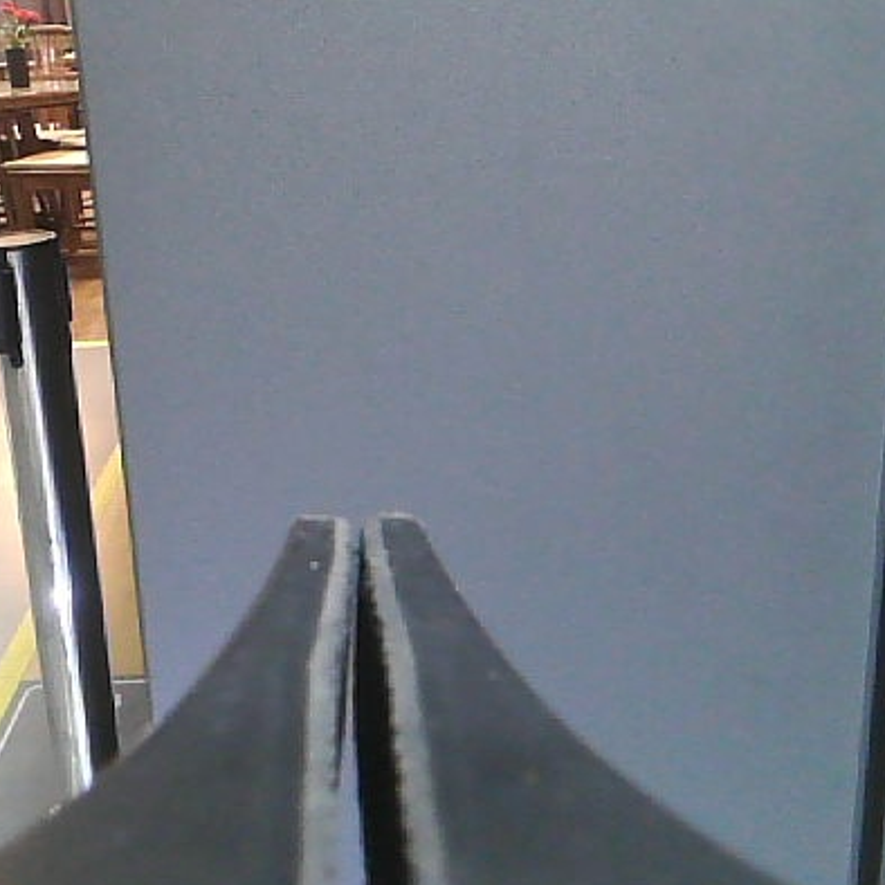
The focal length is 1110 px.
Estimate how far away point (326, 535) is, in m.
0.111
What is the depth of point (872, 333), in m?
0.530
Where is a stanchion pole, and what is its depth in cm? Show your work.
Position in the image: (23, 268)
Edges: (21, 517), (88, 508)
Apparent span = sqrt((88 - 21)^2 + (517 - 508)^2) = 68 px
Physical span: about 5.5 cm
Depth = focal length * physical span / apparent span = 1110 * 5.5 / 68 = 89.8 cm
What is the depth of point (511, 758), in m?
0.074
